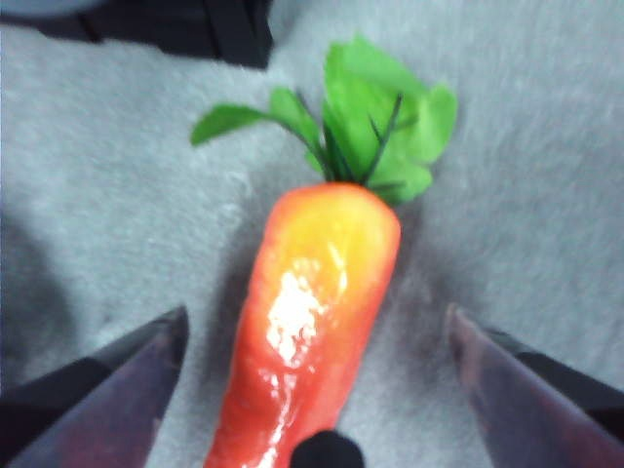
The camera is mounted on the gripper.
Input: Camera-to-carrot @ 312,323 range?
(A) 0.12m
(B) 0.19m
Output: (A)
Input: what is distance of the spot at 109,153 to the camera
(A) 0.17m
(B) 0.08m
Output: (A)
Input: Estimate depth: the spot at 222,165.
(A) 0.07m
(B) 0.16m
(C) 0.25m
(D) 0.11m
Output: (B)
Input: Distance from camera to the spot at 325,433: does it exceed 0.21m?
(A) No
(B) Yes
Output: (A)
